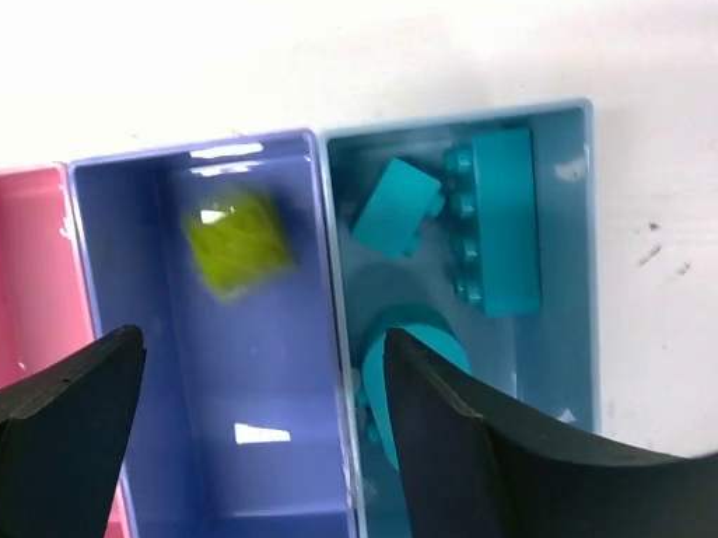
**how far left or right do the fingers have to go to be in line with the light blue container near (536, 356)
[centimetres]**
right: 10.0 cm

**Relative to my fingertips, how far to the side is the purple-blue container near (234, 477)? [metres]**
left: 0.016 m

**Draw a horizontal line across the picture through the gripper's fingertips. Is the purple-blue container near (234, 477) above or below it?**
below

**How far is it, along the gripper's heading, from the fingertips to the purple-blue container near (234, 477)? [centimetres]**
around 0.6 cm

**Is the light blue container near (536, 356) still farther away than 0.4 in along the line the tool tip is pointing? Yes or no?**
yes

